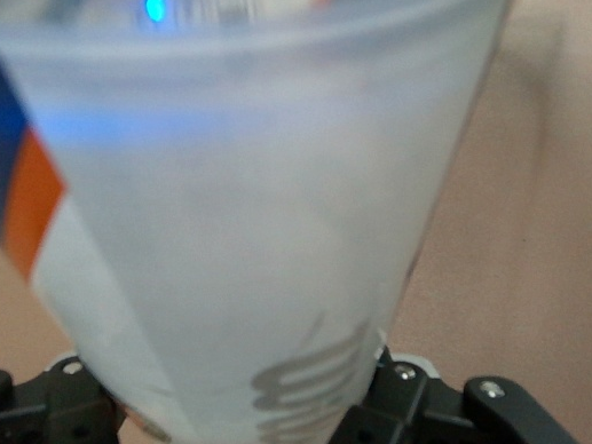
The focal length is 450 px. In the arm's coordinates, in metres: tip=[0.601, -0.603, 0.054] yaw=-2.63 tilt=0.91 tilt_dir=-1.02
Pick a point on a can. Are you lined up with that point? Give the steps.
Can: at (242, 204)
Going straight down, the gripper lands at: (251, 341)
Error right in the image ≈ 0.000 m
Error up in the image ≈ 0.027 m
Image right, in the arm's axes = (cos(yaw), sin(yaw)) = (cos(-2.63), sin(-2.63)) = (-0.872, -0.490)
Image up, in the arm's axes = (-sin(yaw), cos(yaw)) = (0.490, -0.872)
Move = error right * image right + error up * image up = 0.000 * (-0.872, -0.490) + 0.027 * (0.490, -0.872) = (0.013, -0.024) m
New position = tip + move = (0.601, -0.603) + (0.013, -0.024) = (0.614, -0.627) m
Length of the move = sqrt(0.013^2 + (-0.024)^2) = 0.027 m
Lined up (within 0.02 m)? 0.027 >= 0.02, so no
